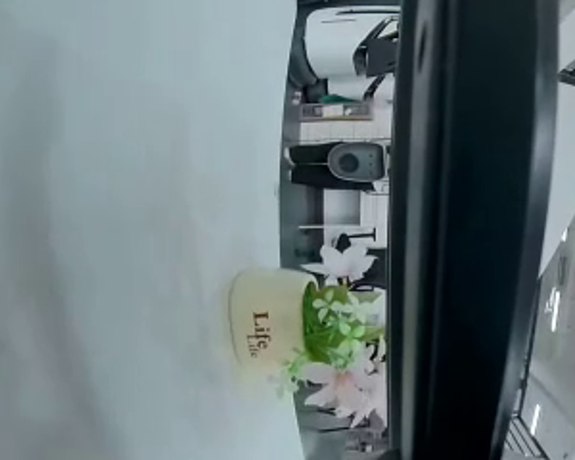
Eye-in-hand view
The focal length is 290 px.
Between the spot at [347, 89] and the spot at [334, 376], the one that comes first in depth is the spot at [334, 376].
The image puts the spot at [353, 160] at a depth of 227 cm.
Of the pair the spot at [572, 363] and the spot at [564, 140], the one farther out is the spot at [572, 363].
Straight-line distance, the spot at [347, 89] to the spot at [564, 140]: 243 cm.
